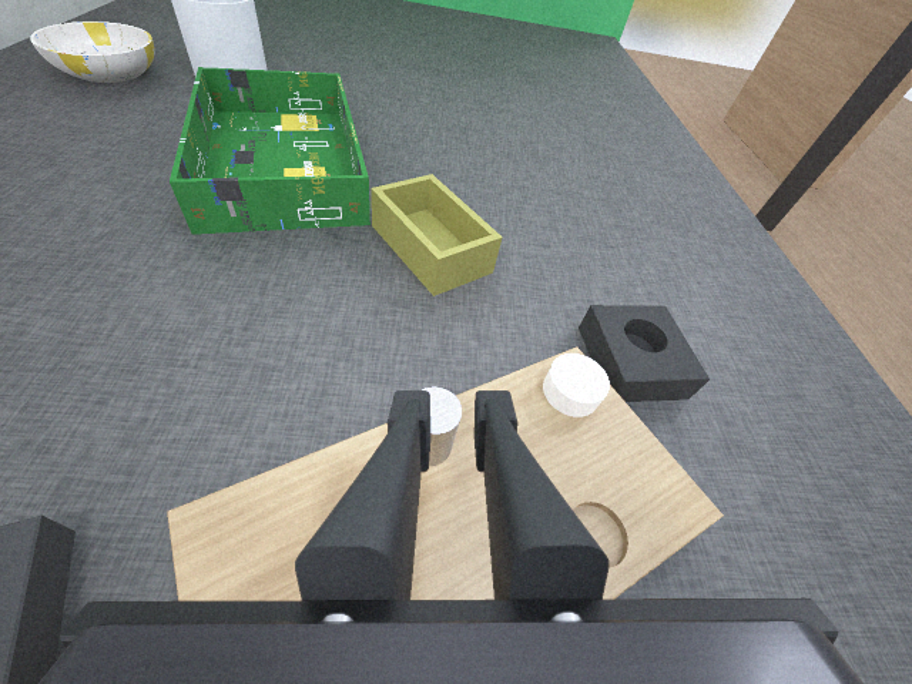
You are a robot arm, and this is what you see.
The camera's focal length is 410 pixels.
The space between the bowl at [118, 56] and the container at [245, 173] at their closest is 9 cm.
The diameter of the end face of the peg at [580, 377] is 3 cm.
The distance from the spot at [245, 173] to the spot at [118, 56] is 21 cm.
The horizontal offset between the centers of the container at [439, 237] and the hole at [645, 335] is 17 cm.
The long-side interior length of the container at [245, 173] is 19 cm.
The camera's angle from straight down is 40 deg.
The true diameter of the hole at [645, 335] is 3 cm.
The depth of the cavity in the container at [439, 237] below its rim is 3 cm.
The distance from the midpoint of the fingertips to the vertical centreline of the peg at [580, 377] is 9 cm.
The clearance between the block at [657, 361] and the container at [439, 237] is 8 cm.
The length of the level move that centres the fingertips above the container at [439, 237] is 20 cm.
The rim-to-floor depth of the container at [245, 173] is 4 cm.
